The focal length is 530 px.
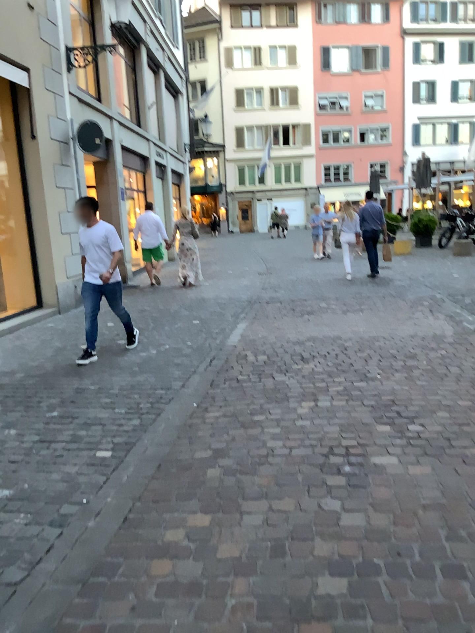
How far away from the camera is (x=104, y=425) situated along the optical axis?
3604 mm

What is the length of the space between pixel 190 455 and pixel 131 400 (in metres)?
1.14

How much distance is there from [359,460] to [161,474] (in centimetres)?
107

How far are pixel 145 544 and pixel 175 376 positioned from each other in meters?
2.46

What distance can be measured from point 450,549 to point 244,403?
197 cm

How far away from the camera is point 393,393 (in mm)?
3816

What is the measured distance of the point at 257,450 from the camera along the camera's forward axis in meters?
3.04

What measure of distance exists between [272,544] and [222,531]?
239 mm

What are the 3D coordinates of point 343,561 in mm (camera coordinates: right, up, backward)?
(406, -953, -1996)

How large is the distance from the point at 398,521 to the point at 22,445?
2321 mm

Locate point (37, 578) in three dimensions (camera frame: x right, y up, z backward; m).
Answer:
(-0.78, -1.06, -2.07)

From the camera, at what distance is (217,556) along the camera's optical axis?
209 centimetres

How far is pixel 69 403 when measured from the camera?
4.06m

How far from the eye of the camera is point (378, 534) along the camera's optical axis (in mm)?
2146

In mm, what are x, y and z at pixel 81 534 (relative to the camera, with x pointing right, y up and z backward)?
(-688, -998, -2344)

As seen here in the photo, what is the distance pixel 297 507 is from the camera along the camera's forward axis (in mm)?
2393

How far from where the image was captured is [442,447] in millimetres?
2889

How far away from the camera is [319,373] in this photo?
438 centimetres
